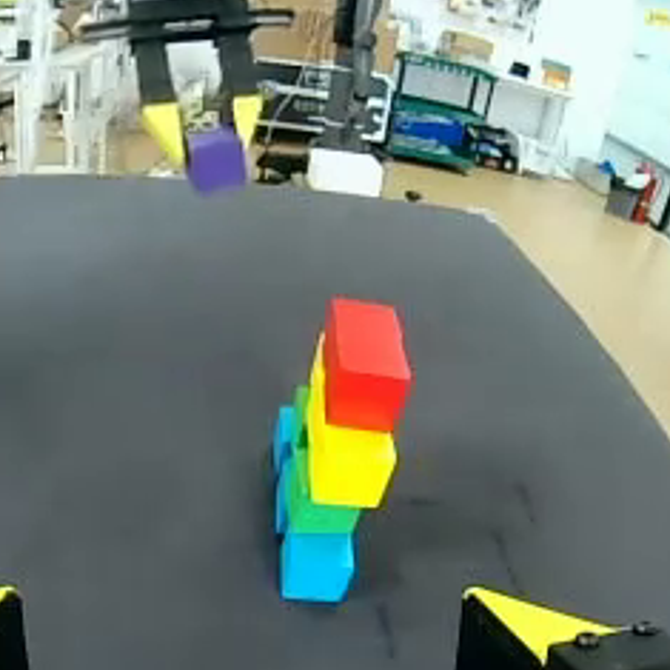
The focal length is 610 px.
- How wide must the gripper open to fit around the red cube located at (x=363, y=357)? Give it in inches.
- 1.4in
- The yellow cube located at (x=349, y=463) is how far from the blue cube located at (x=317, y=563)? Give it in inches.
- 2.3in
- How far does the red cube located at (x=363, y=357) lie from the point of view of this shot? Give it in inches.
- 9.8in
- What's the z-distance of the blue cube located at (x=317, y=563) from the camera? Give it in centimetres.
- 27.5cm
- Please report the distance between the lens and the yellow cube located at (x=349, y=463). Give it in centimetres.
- 24.8cm
